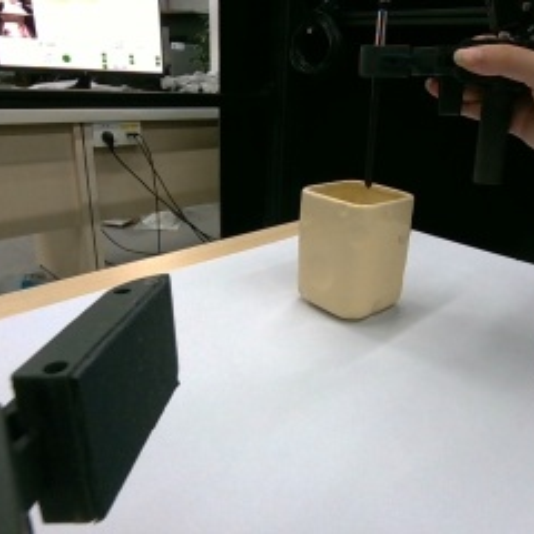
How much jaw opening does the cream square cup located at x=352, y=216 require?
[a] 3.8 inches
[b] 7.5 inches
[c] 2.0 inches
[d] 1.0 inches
a
